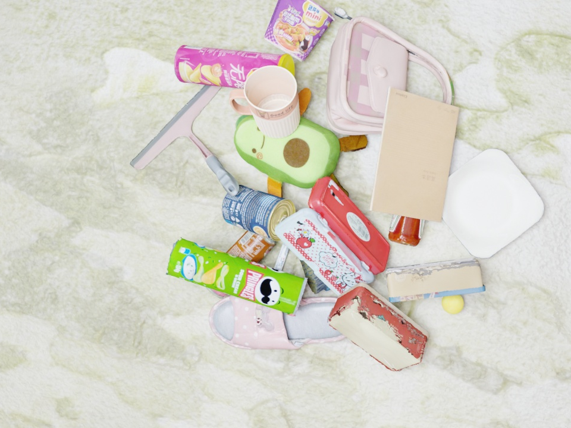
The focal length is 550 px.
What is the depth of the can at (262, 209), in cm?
96.1
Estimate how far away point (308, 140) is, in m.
0.947
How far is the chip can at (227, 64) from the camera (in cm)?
99.1
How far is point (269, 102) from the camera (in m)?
0.871
